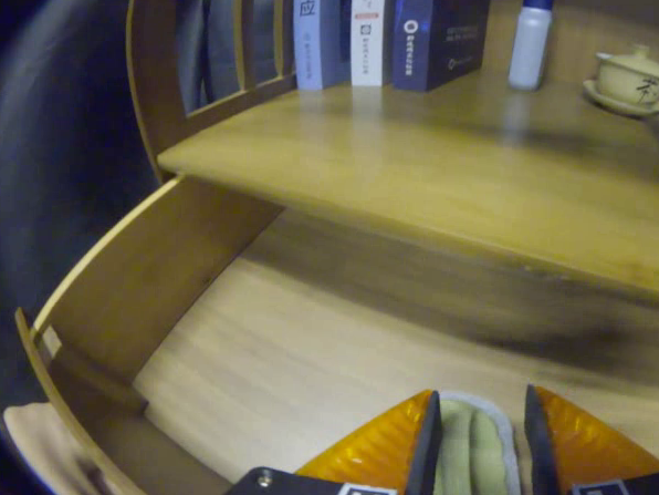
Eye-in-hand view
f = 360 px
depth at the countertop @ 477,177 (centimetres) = 16.5
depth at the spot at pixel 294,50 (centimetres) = 31.2
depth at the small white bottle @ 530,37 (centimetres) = 24.4
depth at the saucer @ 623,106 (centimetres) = 21.9
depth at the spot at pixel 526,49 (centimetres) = 25.5
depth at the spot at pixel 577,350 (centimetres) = 18.4
